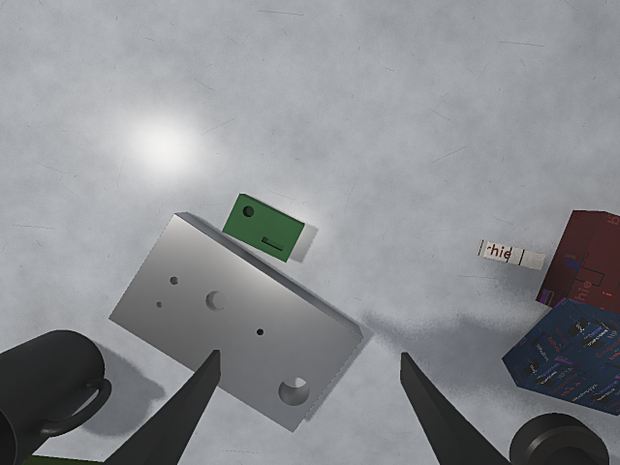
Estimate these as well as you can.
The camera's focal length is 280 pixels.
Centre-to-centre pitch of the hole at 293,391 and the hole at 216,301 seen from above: 113 millimeters
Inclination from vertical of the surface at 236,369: 90°
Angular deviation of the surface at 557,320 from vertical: 0°
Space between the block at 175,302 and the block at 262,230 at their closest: 9 millimeters
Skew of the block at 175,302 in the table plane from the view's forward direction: 54°
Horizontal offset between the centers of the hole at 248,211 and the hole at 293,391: 174 millimeters
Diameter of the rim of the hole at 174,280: 7 millimeters
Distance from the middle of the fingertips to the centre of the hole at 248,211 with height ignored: 84 millimeters
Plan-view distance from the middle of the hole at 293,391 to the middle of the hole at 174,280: 152 millimeters
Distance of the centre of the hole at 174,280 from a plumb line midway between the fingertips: 122 millimeters
